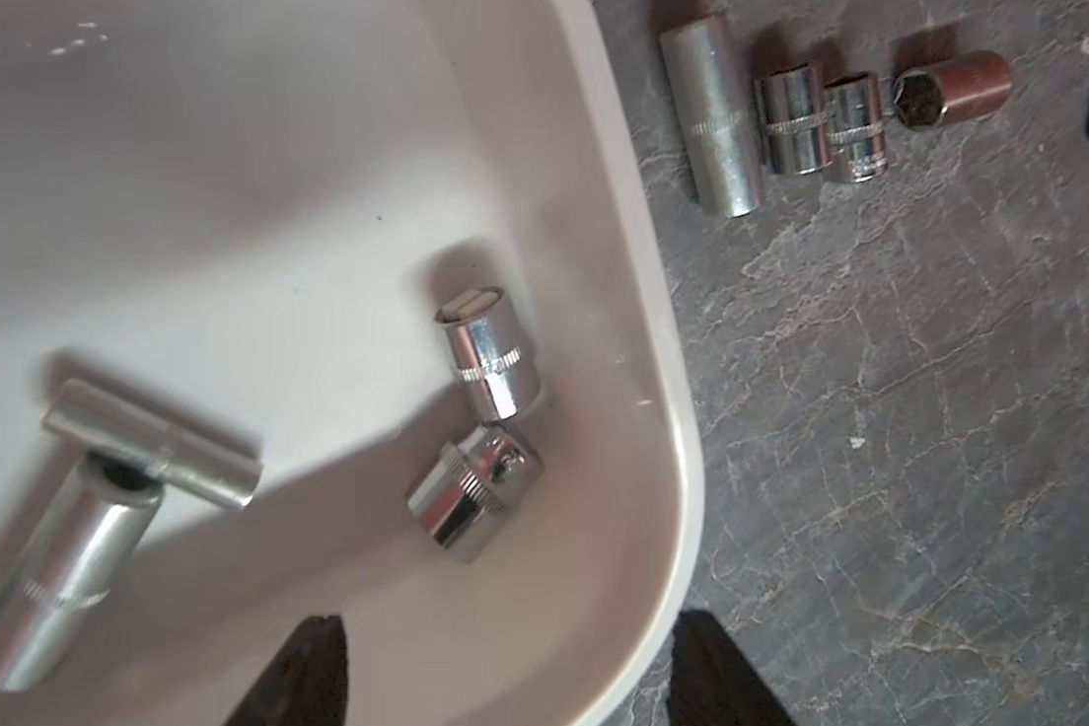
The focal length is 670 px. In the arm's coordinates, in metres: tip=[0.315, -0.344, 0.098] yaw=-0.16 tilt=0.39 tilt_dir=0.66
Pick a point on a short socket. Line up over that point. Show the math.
Short socket: pixel (489, 346)
Where the gripper would land: (421, 418)
Offset right in the image ≈ 0.017 m
Offset up in the image ≈ 0.018 m
Image right, in the arm's axes = (cos(yaw), sin(yaw)) = (cos(-0.16), sin(-0.16)) = (0.987, -0.159)
Image up, in the arm's axes = (-sin(yaw), cos(yaw)) = (0.159, 0.987)
Move = offset right · image right + offset up · image up = 0.017 · (0.987, -0.159) + 0.018 · (0.159, 0.987) = (0.020, 0.015) m
Goal = tip + move = (0.315, -0.344) + (0.020, 0.015) = (0.335, -0.329) m
Length of the move = √(0.020² + 0.015²) = 0.025 m
Lined up to begin with (within 0.02 m)? 0.025 ≥ 0.02, so no
